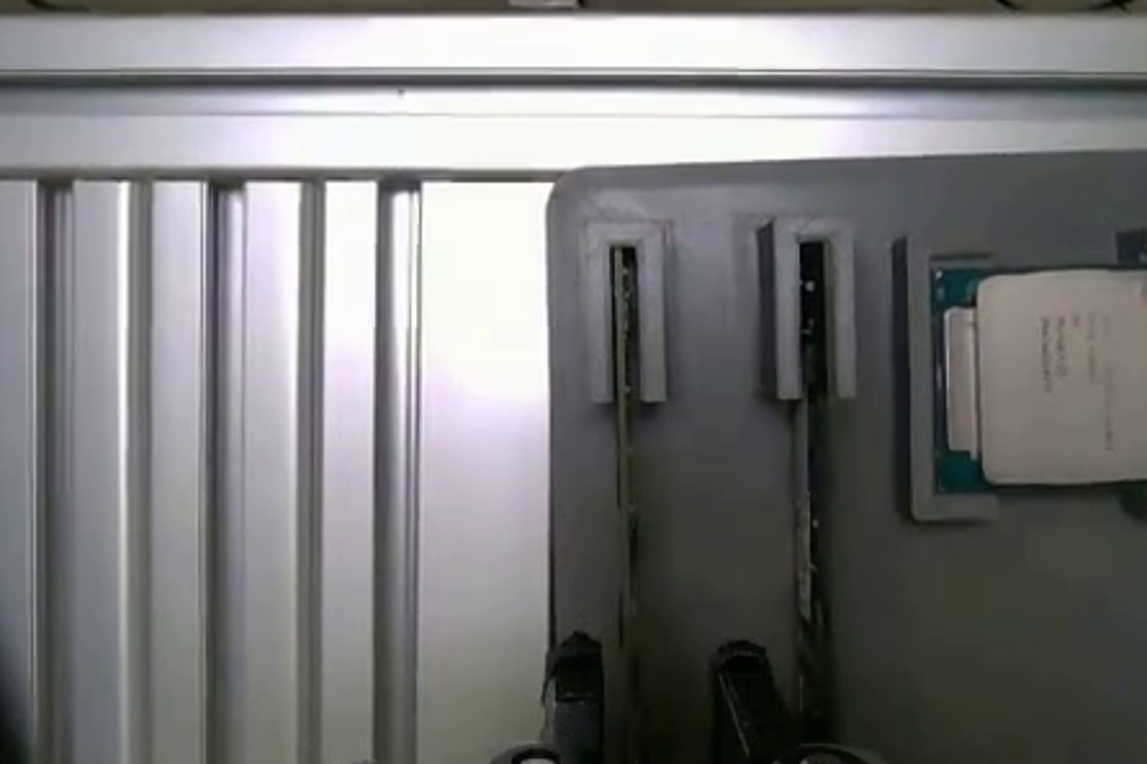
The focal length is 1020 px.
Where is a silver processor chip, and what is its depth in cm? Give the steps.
Pixel: (1073, 343)
Opposite edges: (1068, 270), (1078, 481)
Apparent size = √((1078 - 1068)² + (481 - 270)²) = 211 px
Real size ≈ 4.1 cm
Depth = focal length × real size / apparent size = 1020 × 4.1 / 211 = 19.8 cm
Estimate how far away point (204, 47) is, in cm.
22.3
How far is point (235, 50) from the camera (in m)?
0.222
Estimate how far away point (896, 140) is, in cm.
21.8
